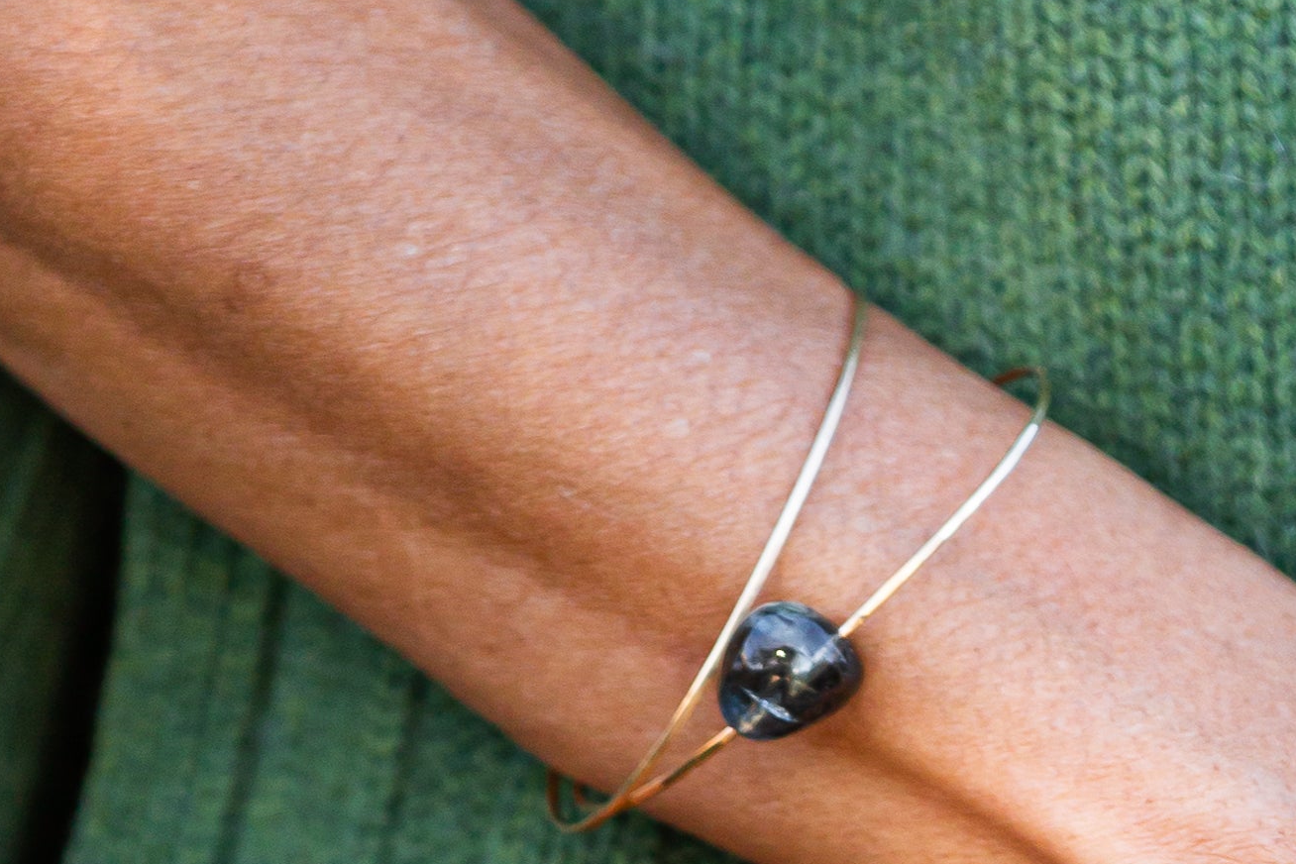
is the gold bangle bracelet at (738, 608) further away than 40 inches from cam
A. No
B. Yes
A

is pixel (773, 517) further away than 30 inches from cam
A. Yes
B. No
B

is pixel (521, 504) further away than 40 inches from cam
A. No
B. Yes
A

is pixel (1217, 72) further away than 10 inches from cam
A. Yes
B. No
A

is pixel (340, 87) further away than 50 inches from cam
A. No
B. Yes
A

